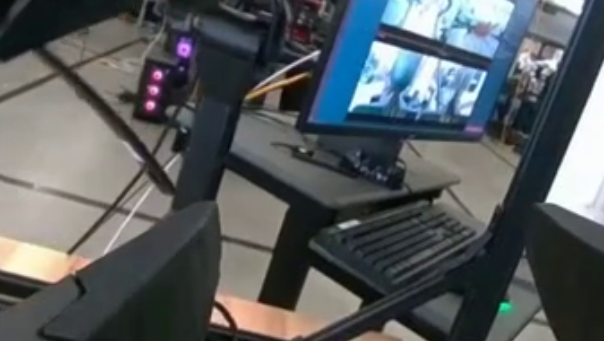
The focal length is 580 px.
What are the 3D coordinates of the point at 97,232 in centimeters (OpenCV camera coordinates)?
(-94.2, 28.2, 274.5)

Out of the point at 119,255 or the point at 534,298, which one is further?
the point at 534,298

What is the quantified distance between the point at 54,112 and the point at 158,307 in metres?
4.260

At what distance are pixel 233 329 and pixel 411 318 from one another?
0.934 ft

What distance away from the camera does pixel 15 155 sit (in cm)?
317.8

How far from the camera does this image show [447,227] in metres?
1.207

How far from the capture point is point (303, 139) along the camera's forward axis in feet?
4.177

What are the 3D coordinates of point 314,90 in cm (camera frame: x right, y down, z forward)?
(2.2, -13.3, 95.5)

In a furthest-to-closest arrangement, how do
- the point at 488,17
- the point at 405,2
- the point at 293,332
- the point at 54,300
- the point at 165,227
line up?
the point at 488,17
the point at 405,2
the point at 293,332
the point at 165,227
the point at 54,300

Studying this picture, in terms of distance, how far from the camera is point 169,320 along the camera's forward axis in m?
0.084

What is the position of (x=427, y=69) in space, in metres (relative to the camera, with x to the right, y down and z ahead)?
(0.252, -0.204, 1.146)

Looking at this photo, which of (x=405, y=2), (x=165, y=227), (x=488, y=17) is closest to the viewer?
(x=165, y=227)

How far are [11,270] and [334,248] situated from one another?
1.557 feet

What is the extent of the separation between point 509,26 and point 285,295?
0.797 meters

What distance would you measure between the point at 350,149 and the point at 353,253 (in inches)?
12.56

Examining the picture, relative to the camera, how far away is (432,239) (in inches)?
43.84

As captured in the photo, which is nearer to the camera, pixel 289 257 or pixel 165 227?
pixel 165 227

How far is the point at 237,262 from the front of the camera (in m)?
2.847

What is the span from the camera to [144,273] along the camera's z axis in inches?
3.04

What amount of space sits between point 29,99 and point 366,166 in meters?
3.530

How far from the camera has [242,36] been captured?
0.580 metres

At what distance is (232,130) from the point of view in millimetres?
625

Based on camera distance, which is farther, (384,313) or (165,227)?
(384,313)
